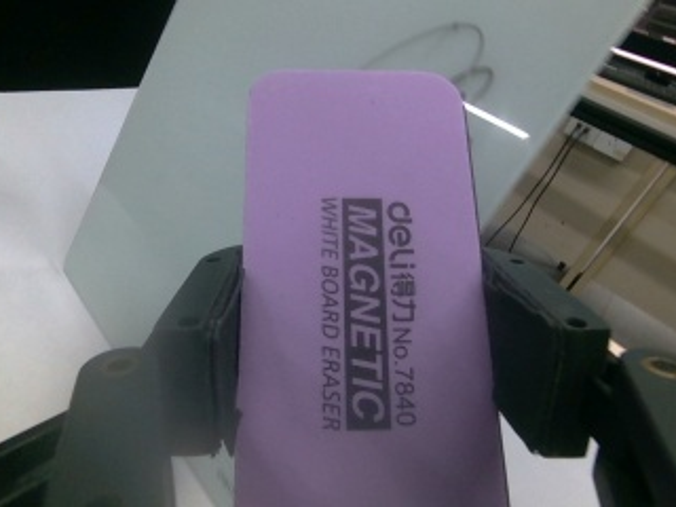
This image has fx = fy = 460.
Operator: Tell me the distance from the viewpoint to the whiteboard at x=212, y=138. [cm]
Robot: 23.0
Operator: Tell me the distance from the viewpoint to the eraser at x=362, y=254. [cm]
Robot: 9.1
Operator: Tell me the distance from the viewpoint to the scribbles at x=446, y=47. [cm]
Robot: 16.9
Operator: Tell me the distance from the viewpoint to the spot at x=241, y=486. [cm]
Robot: 8.3
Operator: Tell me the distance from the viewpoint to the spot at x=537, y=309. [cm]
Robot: 7.7
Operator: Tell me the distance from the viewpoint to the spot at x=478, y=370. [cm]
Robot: 8.7
